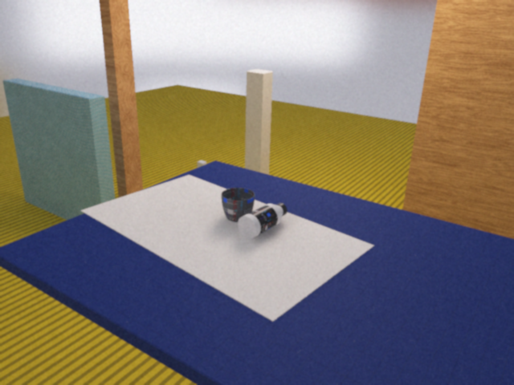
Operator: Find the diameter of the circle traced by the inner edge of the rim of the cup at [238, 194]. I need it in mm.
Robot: 75
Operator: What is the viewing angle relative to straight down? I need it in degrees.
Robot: 67
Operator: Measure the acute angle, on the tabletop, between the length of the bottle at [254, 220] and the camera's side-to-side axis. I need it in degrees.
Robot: 51
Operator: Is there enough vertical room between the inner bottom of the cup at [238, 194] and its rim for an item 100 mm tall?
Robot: no
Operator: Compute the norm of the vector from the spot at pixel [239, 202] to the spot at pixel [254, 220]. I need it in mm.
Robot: 79
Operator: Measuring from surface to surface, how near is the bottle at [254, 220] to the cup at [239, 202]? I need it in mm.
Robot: 20
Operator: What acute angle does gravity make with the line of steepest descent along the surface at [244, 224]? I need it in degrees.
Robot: 0
